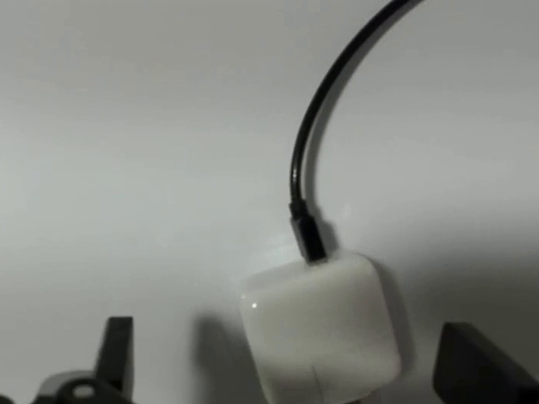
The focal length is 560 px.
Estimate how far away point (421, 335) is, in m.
0.21
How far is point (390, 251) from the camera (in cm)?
20.0
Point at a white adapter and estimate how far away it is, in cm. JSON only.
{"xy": [312, 306], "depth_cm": 17.9}
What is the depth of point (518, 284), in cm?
20.3
